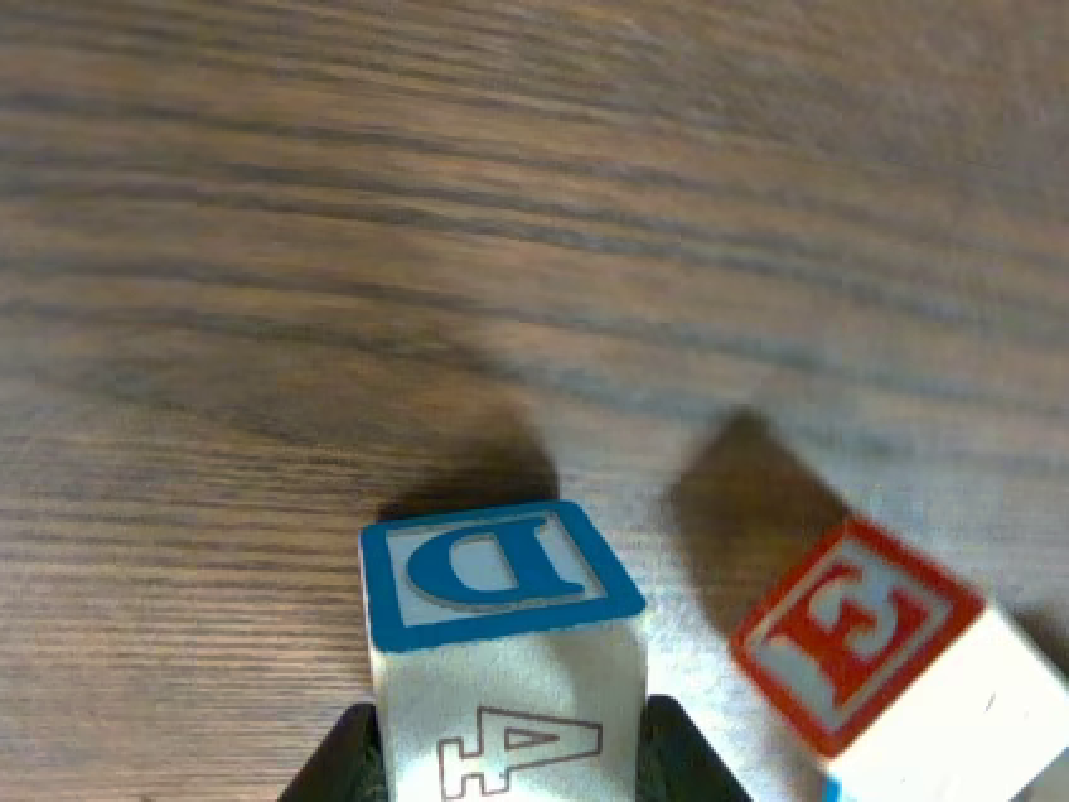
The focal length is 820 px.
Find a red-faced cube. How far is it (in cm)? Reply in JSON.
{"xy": [931, 709], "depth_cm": 10.7}
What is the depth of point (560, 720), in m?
0.092
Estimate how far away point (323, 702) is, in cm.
11.8
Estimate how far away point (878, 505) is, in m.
0.132
